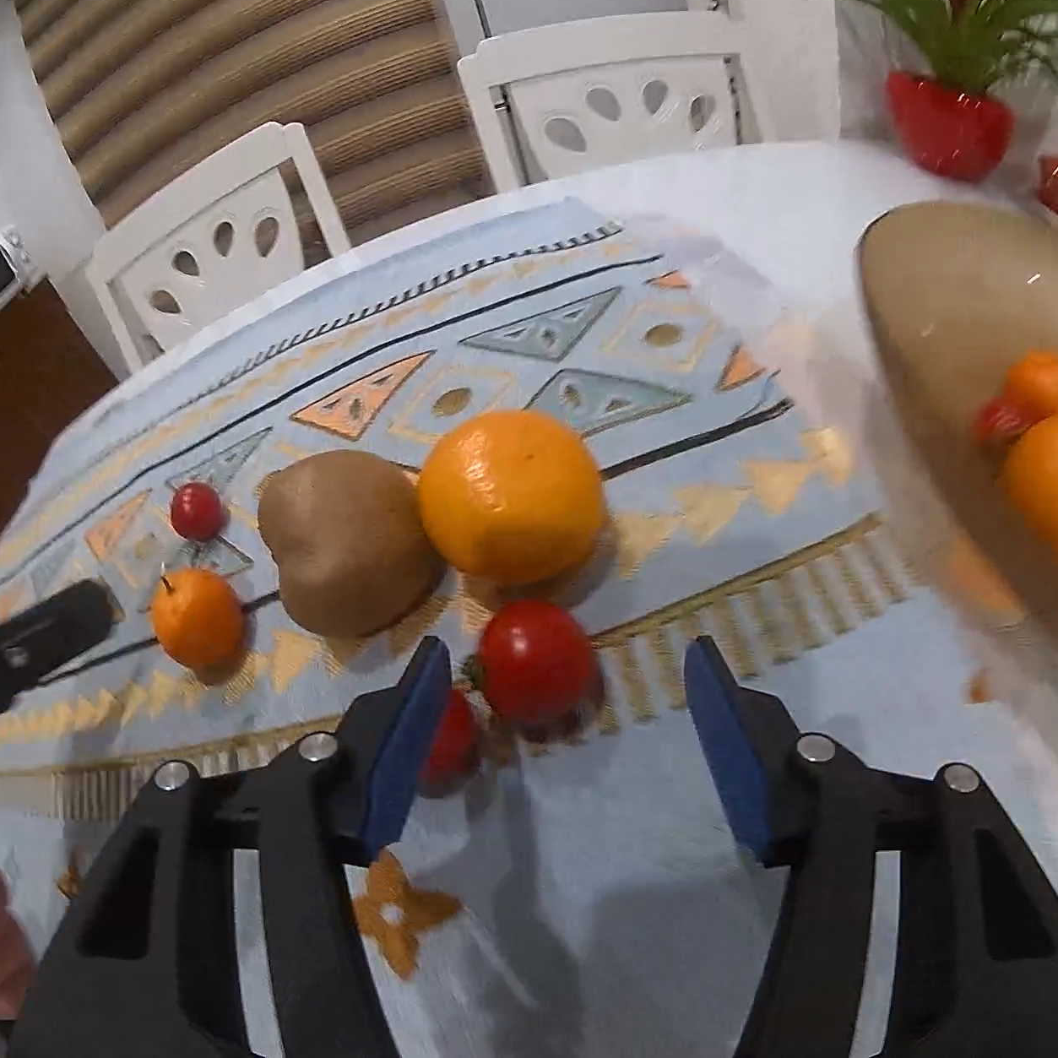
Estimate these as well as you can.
Question: Of the left or right border of the picture, which does the kiwi sit away from?
Answer: Right

Question: If the two objects switched spots, which would shift left in the camera's view, the kiwi or the tomato at (536, 662)?
Answer: The tomato

